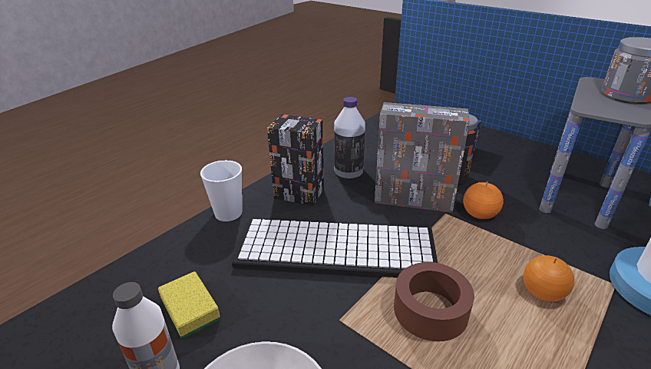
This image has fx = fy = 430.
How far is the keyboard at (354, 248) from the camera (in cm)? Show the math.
Actual size ≈ 35.4 cm
Endpoints: (240, 243), (435, 253)
Apparent size = √((435 - 240)² + (253 - 243)²) = 195 px
Depth = focal length · actual size / apparent size = 430 · 35.4 / 195 = 78.1 cm
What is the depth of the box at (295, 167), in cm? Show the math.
Actual size ≈ 18.2 cm
Endpoints: (294, 116), (296, 202)
Apparent size = √((296 - 294)² + (202 - 116)²) = 86 px
Depth = focal length · actual size / apparent size = 430 · 18.2 / 86 = 91.0 cm
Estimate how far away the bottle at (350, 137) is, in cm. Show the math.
Actual size ≈ 18.7 cm
Endpoints: (350, 97), (350, 177)
Apparent size = 177 - 97 = 80 px
Depth = focal length · actual size / apparent size = 430 · 18.7 / 80 = 100.5 cm
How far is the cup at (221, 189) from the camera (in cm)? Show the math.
Actual size ≈ 12.0 cm
Endpoints: (221, 161), (221, 220)
Apparent size = 220 - 161 = 59 px
Depth = focal length · actual size / apparent size = 430 · 12.0 / 59 = 87.5 cm
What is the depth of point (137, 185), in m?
2.178
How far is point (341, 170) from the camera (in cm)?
99.2
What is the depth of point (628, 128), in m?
0.874
